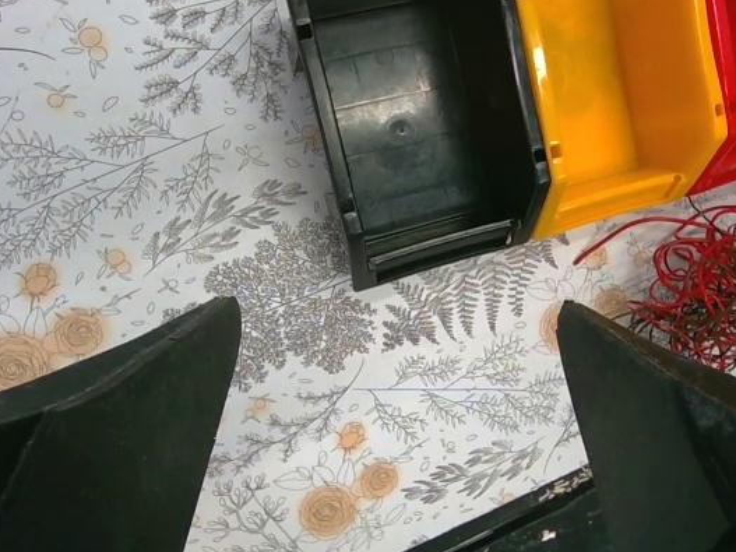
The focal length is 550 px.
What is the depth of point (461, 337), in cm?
39.1
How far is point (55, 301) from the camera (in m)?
0.329
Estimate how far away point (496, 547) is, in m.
0.421
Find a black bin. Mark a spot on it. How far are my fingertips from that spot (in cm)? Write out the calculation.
Where the fingertips would meet: at (398, 313), depth ≈ 14.9 cm
Black bin: at (407, 28), depth ≈ 35.7 cm
Forward = object depth - fingertip depth = 35.7 - 14.9 = 20.8 cm
Right of the fingertips ≈ 0.4 cm
Down from the fingertips ≈ -16.0 cm
Total distance = √(forward² + right² + down²) = √(20.8² + 0.4² + (-16.0)²) = 26.2 cm
